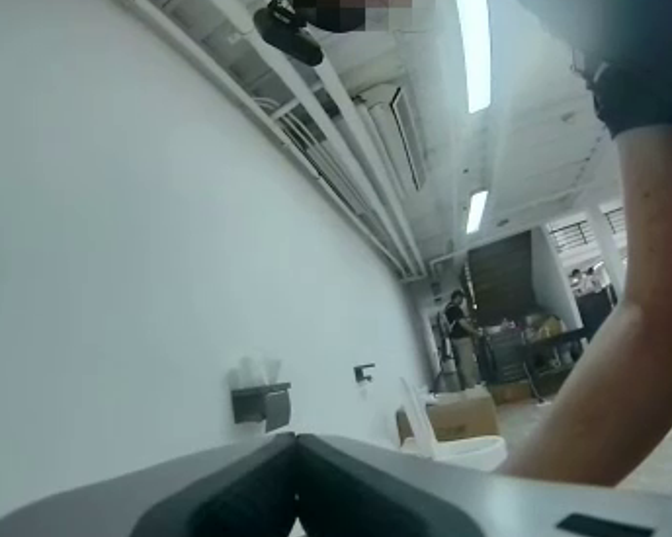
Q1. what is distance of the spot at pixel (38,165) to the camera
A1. ~44.0 cm

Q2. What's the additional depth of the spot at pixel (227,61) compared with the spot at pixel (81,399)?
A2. ~131.3 cm

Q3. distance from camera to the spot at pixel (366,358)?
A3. ~194.2 cm

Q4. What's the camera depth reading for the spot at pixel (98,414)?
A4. ~42.1 cm

